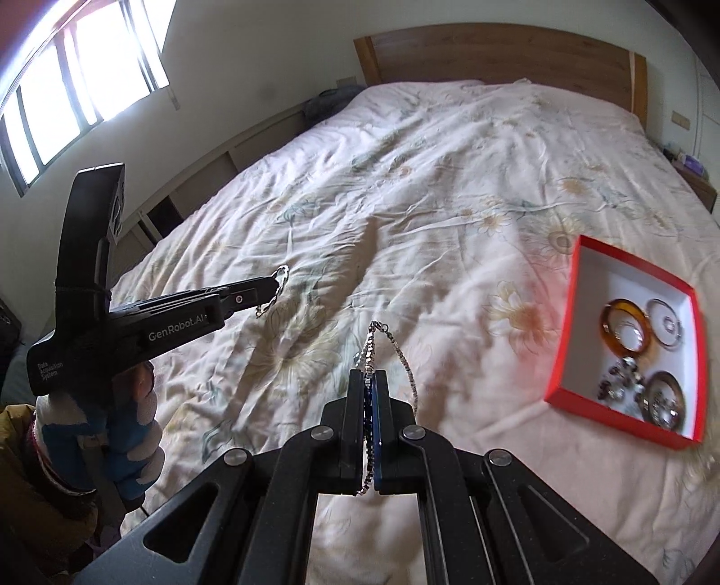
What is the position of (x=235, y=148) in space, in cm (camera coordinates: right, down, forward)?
(-78.5, -94.3, 132.2)

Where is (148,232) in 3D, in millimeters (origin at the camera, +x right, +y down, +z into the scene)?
(-1112, -378, 1054)

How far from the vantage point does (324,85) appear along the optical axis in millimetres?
1603

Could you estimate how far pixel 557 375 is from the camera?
18.4cm

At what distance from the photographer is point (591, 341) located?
0.708 ft

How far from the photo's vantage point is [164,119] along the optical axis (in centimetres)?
86.5

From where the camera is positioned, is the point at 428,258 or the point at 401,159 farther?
the point at 401,159

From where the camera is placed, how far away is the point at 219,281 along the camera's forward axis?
1.414 ft

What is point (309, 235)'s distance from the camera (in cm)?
43.2

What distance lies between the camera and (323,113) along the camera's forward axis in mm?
1518

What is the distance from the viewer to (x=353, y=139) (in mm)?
782

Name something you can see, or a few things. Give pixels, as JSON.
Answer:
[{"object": "silver hoop", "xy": [668, 322]}, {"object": "thin silver chain bracelet", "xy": [398, 353]}, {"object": "amber bangle", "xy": [626, 325]}, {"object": "window", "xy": [68, 90]}]

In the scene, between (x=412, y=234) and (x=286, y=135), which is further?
(x=286, y=135)

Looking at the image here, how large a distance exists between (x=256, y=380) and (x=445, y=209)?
36.2cm

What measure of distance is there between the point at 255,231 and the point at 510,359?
1.613ft

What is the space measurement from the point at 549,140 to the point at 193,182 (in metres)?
1.608

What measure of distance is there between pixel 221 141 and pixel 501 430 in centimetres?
174.6

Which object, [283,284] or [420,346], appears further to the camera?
[283,284]
